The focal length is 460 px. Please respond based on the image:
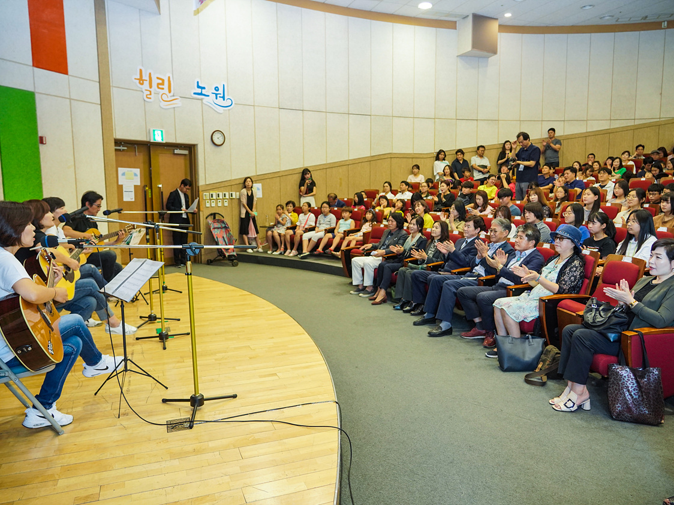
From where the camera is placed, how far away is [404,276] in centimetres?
488

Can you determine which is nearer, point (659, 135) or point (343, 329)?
point (343, 329)

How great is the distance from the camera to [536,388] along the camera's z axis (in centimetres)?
297

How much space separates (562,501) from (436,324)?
2526 millimetres

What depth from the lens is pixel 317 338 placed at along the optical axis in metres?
3.96

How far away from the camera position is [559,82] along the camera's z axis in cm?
1032

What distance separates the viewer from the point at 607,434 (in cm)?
240

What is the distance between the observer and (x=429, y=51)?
975cm

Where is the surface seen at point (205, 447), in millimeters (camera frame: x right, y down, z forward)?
(-605, 896, 2091)

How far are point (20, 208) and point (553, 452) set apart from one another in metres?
2.79

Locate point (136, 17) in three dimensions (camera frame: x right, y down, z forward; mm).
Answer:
(-3041, -3572, 6894)

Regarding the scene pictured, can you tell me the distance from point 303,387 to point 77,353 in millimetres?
1236

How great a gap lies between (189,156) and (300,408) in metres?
6.36

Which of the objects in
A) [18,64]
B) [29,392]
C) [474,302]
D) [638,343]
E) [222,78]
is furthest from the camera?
[222,78]

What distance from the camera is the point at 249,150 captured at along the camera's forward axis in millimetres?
8295

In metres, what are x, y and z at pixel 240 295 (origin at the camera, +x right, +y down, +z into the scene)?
(-1.08, 0.48, 5.05)

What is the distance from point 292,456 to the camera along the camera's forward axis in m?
2.02

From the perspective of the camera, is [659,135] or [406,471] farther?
[659,135]

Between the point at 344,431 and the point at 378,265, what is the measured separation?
128 inches

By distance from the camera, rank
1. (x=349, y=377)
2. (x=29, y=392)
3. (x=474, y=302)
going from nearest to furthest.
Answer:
(x=29, y=392)
(x=349, y=377)
(x=474, y=302)

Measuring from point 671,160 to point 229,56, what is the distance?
313 inches

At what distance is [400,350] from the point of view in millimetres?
3669

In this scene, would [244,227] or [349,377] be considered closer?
[349,377]
